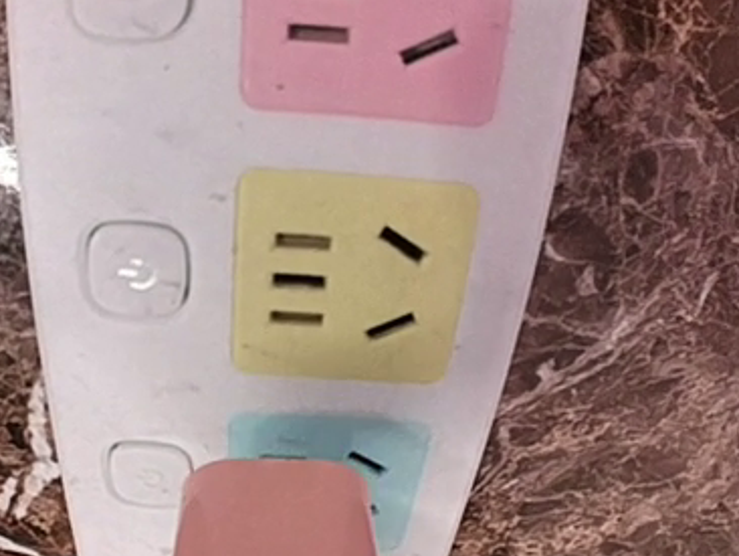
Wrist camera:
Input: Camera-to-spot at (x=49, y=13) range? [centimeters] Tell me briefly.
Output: 7.8 centimetres from the camera.
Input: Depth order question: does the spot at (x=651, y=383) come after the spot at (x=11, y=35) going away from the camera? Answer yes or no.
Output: Yes
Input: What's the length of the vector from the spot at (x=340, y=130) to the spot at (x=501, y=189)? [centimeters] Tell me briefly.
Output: Around 2.4 centimetres.
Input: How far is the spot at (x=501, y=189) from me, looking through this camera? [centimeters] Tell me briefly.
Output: Looks like 9.6 centimetres.
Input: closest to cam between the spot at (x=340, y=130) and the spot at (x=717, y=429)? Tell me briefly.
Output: The nearer one is the spot at (x=340, y=130).
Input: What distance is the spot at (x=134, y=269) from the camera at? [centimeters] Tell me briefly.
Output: Looks like 9.7 centimetres.
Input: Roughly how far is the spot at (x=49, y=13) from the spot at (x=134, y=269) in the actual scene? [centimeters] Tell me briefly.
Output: Estimated: 3.9 centimetres.
